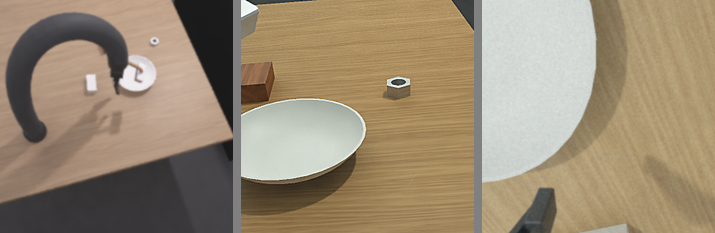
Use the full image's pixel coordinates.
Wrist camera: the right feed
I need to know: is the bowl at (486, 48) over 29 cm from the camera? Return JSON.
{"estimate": false}
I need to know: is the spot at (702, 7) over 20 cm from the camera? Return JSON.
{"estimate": false}
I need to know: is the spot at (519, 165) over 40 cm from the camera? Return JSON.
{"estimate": false}
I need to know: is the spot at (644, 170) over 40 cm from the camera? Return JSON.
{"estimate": false}
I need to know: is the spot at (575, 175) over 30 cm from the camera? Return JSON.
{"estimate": false}
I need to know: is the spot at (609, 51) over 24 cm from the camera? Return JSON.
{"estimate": false}
